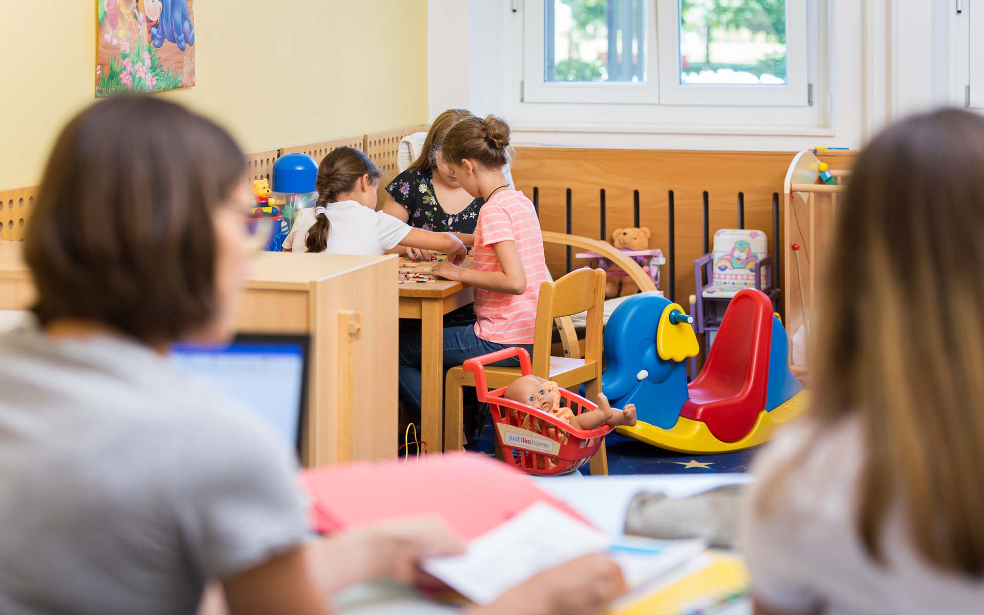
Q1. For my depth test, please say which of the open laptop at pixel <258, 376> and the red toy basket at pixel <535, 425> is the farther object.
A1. It's the red toy basket.

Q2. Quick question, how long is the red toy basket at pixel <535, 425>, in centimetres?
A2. Around 29.8 centimetres, longest side.

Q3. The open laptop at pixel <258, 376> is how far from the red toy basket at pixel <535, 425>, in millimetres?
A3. 1105 millimetres

